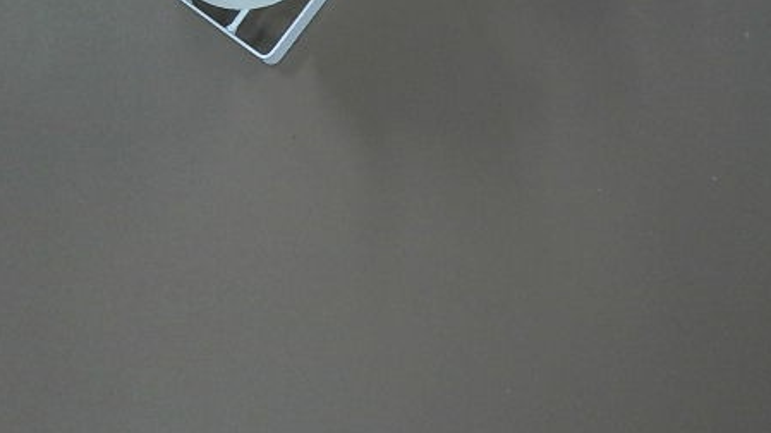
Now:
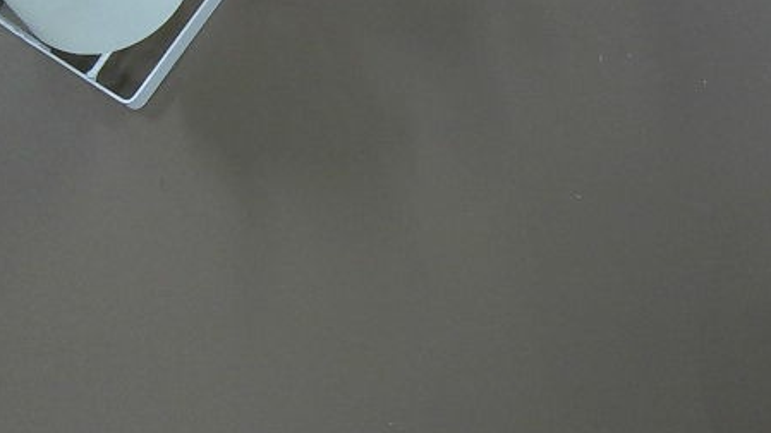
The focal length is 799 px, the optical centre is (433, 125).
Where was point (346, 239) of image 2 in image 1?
[469, 206]
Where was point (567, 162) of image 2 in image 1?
[702, 142]
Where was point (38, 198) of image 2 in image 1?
[177, 145]
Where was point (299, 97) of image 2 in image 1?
[430, 60]
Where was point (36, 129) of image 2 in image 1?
[177, 79]
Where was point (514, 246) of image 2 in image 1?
[641, 225]
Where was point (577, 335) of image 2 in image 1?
[702, 321]
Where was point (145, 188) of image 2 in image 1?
[277, 142]
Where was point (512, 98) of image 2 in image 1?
[648, 73]
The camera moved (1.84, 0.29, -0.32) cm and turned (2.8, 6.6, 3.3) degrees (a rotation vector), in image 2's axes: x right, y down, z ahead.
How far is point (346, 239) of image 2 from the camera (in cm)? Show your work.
Same point in image 1: (469, 206)
Lens distortion: small
Corrected for the turn = (469, 206) rotated by (-2.8, -6.6, -3.3) degrees = (383, 246)
Disparity in x = 383 - 346 = 37 px
Pixels from centre = 383 - 433 = -50 px
Depth = (focal length * move right - pixels from centre * move ahead) / disparity = (799 * 1.84 - (-50) * (-0.32)) / 37 = (1470.16 - 16) / 37 = 1454.16 / 37 = 39.3 cm
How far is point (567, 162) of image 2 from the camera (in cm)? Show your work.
Same point in image 1: (702, 142)
Lens distortion: small
Corrected for the turn = (702, 142) rotated by (-2.8, -6.6, -3.3) degrees = (605, 168)
Disparity in x = 605 - 567 = 38 px
Pixels from centre = 605 - 433 = 172 px
Depth = (focal length * move right - pixels from centre * move ahead) / disparity = (799 * 1.84 - 172 * (-0.32)) / 38 = (1470.16 - (-55.04)) / 38 = 1525.2 / 38 = 40.1 cm
